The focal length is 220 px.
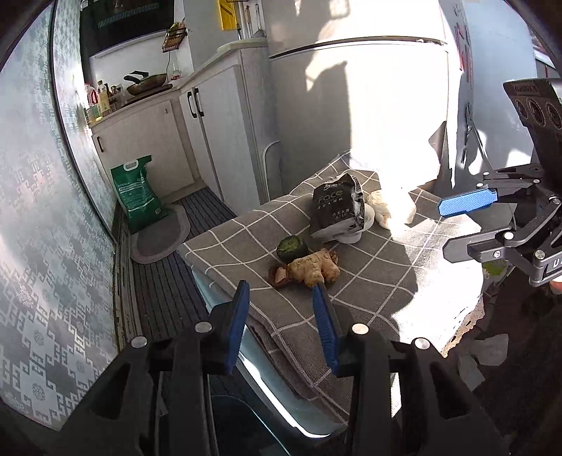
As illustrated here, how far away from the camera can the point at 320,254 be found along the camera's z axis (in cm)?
18.4

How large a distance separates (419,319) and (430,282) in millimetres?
36

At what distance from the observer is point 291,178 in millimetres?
595

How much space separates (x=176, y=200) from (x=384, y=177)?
1361mm

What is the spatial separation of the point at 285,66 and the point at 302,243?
1.365ft

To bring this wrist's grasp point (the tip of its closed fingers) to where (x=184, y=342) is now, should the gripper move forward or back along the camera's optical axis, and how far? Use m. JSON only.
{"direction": "back", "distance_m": 0.065}

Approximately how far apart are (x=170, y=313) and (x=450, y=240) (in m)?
0.807

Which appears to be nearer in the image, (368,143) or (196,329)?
(196,329)

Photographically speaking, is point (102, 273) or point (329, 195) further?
point (102, 273)

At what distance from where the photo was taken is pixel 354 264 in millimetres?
194

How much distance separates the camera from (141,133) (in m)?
0.989

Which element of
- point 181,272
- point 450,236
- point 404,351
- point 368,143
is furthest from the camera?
point 181,272

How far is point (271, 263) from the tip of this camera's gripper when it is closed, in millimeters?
75

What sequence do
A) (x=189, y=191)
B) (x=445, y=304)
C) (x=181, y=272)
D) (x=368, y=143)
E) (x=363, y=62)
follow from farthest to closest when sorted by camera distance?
(x=189, y=191) → (x=181, y=272) → (x=368, y=143) → (x=363, y=62) → (x=445, y=304)

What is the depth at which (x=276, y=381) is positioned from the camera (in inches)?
5.25

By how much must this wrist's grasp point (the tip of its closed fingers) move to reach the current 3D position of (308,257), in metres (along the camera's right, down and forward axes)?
(0.026, -0.013, 0.050)

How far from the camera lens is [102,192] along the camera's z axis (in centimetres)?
95.4

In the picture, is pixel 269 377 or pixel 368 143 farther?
pixel 368 143

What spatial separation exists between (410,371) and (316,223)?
0.171 m

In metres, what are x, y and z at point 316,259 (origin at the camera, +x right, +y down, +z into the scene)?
(0.032, 0.023, 0.181)

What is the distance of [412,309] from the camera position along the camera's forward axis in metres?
0.131

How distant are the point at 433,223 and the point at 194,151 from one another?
134.3 cm

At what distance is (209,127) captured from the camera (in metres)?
0.772

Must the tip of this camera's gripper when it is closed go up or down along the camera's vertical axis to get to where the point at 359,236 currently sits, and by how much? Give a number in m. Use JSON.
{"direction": "up", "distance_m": 0.030}

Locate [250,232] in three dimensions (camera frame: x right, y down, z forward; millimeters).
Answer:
(-31, 0, 231)

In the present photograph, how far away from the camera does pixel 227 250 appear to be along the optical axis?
0.701ft

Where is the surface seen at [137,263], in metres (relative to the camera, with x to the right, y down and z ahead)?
(-0.697, 0.154, 0.896)
